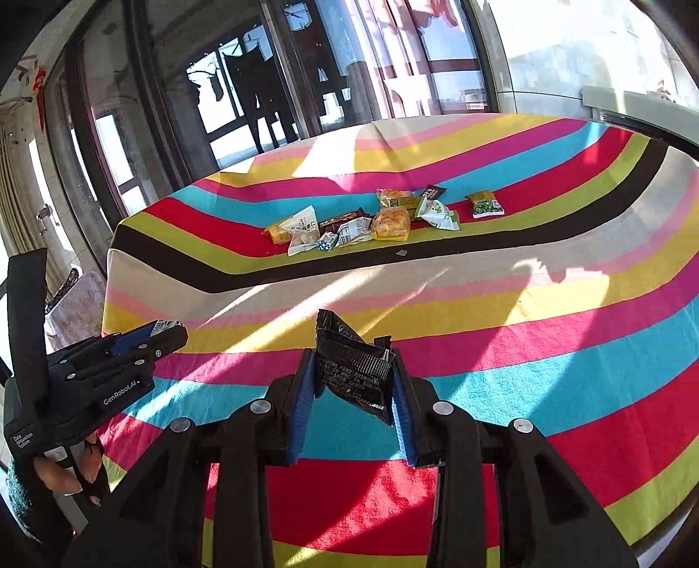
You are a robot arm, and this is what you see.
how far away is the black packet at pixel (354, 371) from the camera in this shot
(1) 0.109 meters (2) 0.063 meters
(1) 0.109 meters
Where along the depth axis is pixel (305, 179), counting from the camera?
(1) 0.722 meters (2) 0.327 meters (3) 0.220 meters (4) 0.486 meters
(4) 0.486 meters
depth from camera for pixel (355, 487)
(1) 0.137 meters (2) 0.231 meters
(1) 0.137 meters
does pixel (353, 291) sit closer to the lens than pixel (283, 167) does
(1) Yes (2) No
(1) Yes
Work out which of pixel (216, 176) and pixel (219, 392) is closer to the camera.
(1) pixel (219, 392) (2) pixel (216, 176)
(1) pixel (219, 392)
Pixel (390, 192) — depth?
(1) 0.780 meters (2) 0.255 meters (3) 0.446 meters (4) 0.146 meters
(3) 0.446 meters
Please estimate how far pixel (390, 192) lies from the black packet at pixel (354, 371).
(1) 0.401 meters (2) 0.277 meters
(1) 0.401 meters
